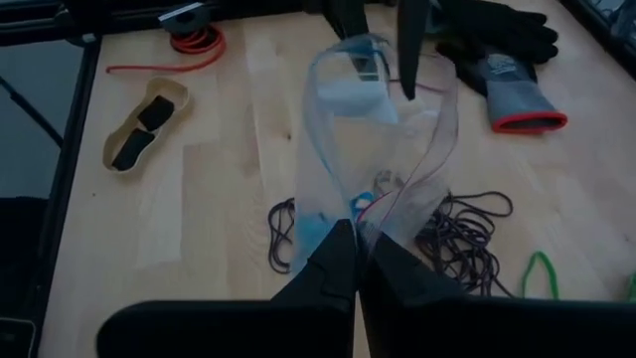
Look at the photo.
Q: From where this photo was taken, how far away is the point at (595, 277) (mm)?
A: 304 millimetres or so.
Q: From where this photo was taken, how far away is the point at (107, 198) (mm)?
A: 340 millimetres or so.
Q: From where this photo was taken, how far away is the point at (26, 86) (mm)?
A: 422 millimetres or so.
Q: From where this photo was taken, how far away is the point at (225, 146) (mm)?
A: 375 millimetres or so.
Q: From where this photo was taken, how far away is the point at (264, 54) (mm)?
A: 456 millimetres or so.
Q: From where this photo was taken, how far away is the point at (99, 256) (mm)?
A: 310 millimetres or so.
